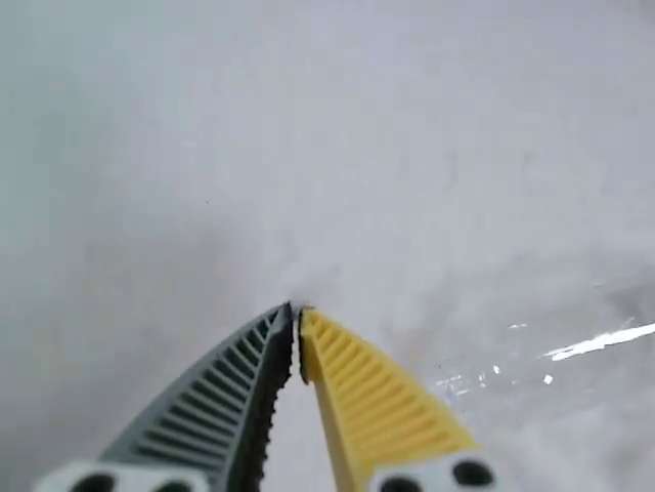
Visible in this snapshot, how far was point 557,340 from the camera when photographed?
20.6 centimetres

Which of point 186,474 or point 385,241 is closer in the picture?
point 186,474

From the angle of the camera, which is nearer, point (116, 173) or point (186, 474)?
point (186, 474)

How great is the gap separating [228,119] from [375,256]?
0.307ft

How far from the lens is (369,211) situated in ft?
0.701

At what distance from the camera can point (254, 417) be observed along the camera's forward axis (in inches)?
3.61

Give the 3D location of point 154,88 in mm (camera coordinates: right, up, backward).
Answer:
(-76, 71, -215)

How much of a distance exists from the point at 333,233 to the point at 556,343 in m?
0.110

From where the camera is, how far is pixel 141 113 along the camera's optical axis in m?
0.211

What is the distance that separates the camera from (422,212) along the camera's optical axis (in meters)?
0.217

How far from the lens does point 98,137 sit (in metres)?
0.204

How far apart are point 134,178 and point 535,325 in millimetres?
188

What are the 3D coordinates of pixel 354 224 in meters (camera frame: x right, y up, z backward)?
(0.016, 0.008, -0.211)

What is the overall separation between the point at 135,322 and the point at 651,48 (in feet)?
1.006

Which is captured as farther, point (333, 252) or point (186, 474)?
point (333, 252)

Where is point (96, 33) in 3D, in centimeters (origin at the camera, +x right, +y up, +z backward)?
(-10.4, 9.7, -21.7)

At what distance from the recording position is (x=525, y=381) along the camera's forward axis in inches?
7.77

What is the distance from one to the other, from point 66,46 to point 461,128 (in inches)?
7.50

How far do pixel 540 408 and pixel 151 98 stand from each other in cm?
21.7

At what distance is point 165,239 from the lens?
196 millimetres

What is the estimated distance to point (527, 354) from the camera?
0.202m
